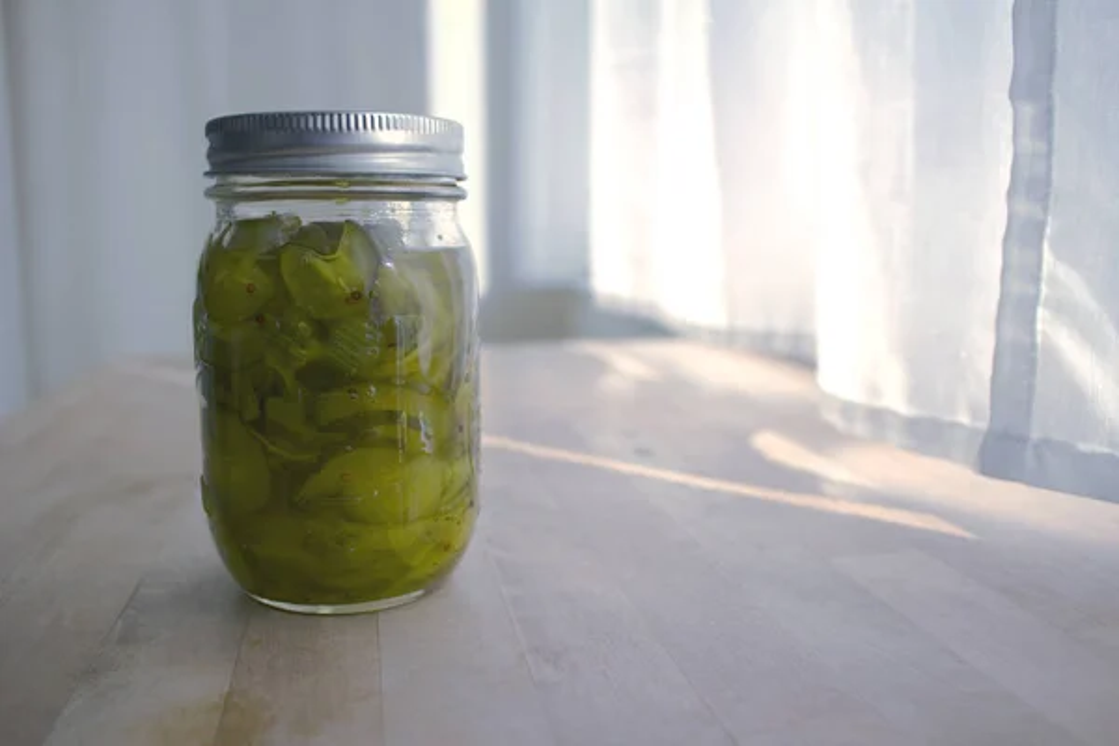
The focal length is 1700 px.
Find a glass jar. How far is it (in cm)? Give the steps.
Pixel: (336, 359)
Endpoints: (332, 112), (344, 612)
Span in the image = √((344 - 332)² + (612 - 112)²) = 500 px
Real span ≈ 13.8 cm
Depth = focal length · real span / span in the image = 1700 · 13.8 / 500 = 46.9 cm
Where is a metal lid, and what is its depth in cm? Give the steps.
Pixel: (334, 144)
Endpoints: (209, 142), (461, 146)
Span in the image = √((461 - 209)² + (146 - 142)²) = 252 px
Real span ≈ 6.8 cm
Depth = focal length · real span / span in the image = 1700 · 6.8 / 252 = 45.9 cm
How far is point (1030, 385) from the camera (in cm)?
59.5
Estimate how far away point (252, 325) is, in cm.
46.2
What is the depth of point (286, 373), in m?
0.460
